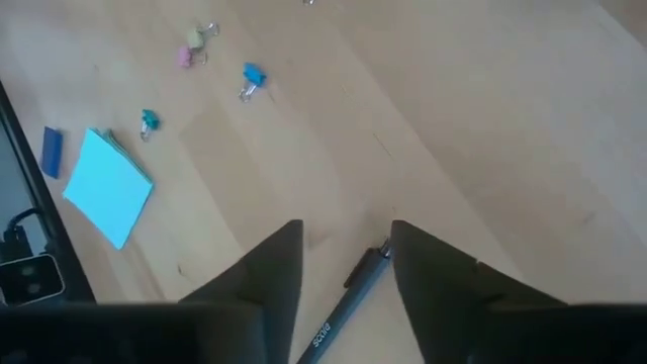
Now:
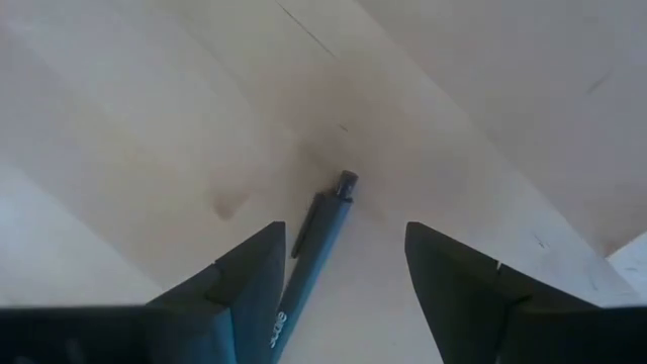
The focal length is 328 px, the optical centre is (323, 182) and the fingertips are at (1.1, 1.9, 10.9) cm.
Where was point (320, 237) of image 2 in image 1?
[364, 277]
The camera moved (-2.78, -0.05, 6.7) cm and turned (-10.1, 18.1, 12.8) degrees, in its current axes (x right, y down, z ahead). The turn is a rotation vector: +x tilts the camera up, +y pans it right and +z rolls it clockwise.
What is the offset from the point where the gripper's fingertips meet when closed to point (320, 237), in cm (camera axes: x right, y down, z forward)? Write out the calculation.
Same point in image 1: (364, 277)
Lens distortion: small
Corrected for the turn = (364, 277) rotated by (10.1, -18.1, -12.8) degrees = (274, 217)
Disparity in x = 274 − 320 = -46 px
Pixels from centre = 274 − 323 = -49 px
Depth = (focal length × move right − pixels from centre × move ahead) / disparity = (328 × (-2.78) − (-49) × 6.7) / (-46) = (-911.84 − (-328.3)) / (-46) = -583.54 / (-46) = 12.7 cm
Right of the camera = (x − centre x) × depth / focal length = (320 − 323) × 12.7 / 328 = -0.1 cm
Down from the camera = (y − centre y) × depth / focal length = (237 − 182) × 12.7 / 328 = 2.1 cm
Offset = (right, down, depth) − fingertips = (-0.1, 2.1, 12.7) − (1.1, 1.9, 10.9) = (-1.2, 0.2, 1.8) cm
Would the fingertips close on that exact spot? no
